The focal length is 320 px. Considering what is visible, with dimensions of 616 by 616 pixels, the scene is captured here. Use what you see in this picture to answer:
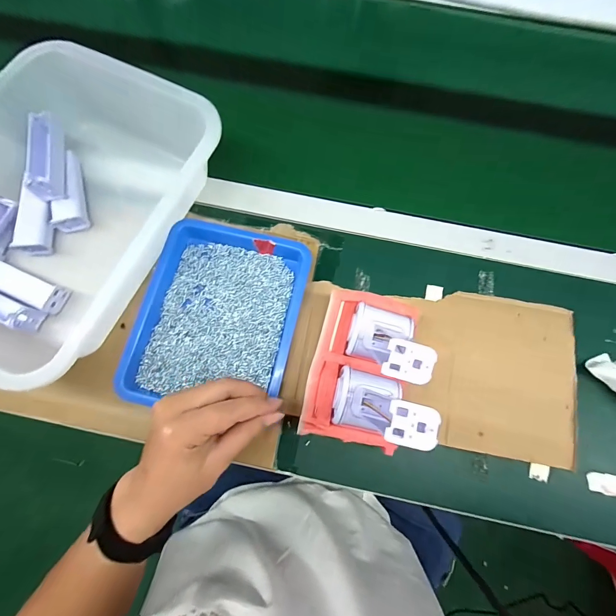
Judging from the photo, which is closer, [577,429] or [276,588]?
[276,588]

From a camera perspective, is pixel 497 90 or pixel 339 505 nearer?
pixel 339 505

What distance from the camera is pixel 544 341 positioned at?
0.379 m

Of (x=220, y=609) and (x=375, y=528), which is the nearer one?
(x=220, y=609)

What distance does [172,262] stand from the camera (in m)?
0.387

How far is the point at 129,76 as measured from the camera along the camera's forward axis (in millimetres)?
422

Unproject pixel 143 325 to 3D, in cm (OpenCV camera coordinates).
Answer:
(-18.5, 2.0, 36.2)

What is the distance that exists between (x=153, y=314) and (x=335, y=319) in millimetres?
210

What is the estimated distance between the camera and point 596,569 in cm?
93.5

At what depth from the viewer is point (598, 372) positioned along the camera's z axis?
14.38 inches

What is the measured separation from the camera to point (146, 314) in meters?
0.363

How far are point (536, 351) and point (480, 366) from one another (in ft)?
0.229

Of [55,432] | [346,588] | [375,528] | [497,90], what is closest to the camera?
[346,588]

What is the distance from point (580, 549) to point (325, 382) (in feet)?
3.968

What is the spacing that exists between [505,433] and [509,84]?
4.101ft

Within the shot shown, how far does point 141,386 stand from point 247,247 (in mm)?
202

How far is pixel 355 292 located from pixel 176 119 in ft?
1.223

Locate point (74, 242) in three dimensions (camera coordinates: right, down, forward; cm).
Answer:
(-31.7, -8.9, 43.6)

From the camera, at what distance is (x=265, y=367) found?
1.181 feet

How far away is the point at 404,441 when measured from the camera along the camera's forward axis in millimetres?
199

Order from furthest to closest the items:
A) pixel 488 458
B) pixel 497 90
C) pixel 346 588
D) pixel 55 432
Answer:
1. pixel 55 432
2. pixel 497 90
3. pixel 488 458
4. pixel 346 588

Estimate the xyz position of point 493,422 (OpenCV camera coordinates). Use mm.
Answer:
(208, 128, 360)

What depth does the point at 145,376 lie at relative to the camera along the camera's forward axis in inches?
14.23
